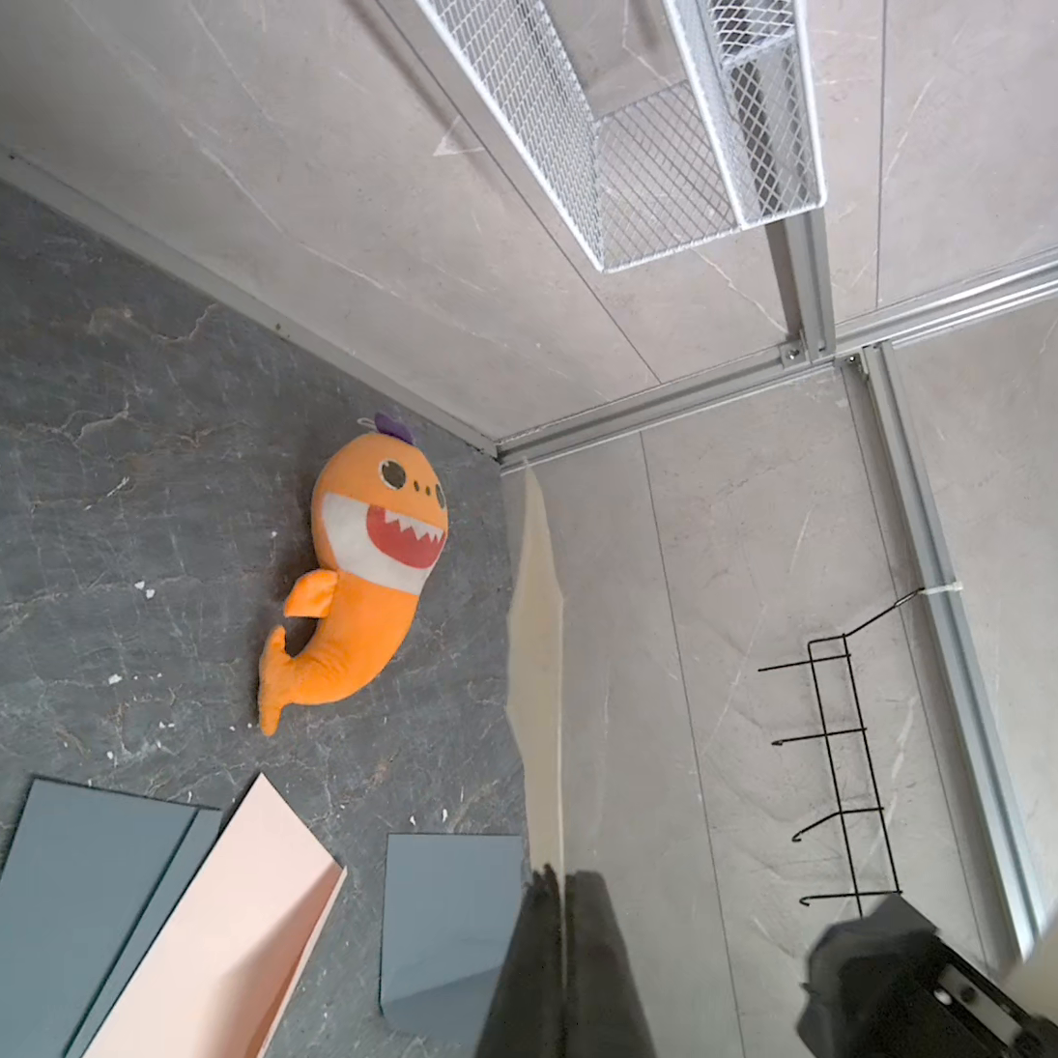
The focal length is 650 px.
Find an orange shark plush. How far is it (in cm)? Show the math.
Location: (377, 504)
Edges: (320, 704), (406, 430)
Span in pixels = sqrt((406 - 320)^2 + (704 - 430)^2) = 287 px
Real span: about 21.3 cm
Distance = focal length * real span / span in pixels = 650 * 21.3 / 287 = 48.2 cm
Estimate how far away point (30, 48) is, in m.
0.337
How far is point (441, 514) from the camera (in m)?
0.539
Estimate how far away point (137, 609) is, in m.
0.382
